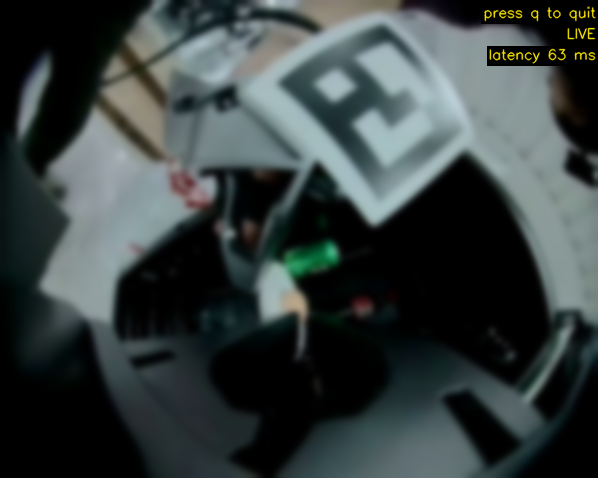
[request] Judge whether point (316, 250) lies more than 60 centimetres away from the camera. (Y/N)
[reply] N
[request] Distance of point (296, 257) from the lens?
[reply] 28.2 centimetres
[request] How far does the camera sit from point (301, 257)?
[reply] 27.8 centimetres
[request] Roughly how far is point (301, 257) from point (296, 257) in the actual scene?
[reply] 1.0 centimetres
